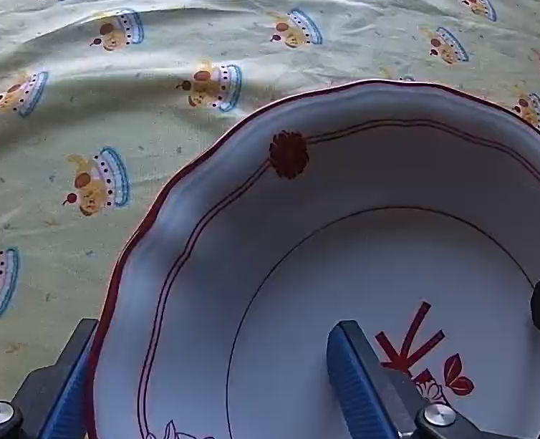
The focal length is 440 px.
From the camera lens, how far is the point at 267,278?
0.420ft

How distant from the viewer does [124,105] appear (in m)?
0.237

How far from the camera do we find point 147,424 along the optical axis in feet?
0.303

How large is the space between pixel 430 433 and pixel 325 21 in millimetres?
276

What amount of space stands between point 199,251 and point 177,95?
15.6cm

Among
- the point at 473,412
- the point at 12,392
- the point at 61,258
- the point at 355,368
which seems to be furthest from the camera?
the point at 61,258

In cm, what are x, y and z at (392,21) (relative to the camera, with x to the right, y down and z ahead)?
(9.5, -14.5, 29.7)

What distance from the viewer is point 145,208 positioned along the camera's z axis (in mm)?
215

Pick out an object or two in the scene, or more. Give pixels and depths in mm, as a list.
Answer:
- wrinkled cloth-covered table (141,71): 242 mm
- glossy red-trimmed plate (284,243): 130 mm

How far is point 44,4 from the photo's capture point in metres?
0.265

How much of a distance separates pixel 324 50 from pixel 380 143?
0.163 meters

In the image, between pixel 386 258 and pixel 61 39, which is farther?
pixel 61 39

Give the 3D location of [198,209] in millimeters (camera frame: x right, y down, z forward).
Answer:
(-18, -3, 112)

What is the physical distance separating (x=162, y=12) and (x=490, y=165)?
23.0cm

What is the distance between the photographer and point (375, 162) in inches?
5.33

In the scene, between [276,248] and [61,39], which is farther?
[61,39]

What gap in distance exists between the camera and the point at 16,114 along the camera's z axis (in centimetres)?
21.9

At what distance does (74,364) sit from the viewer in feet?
0.293
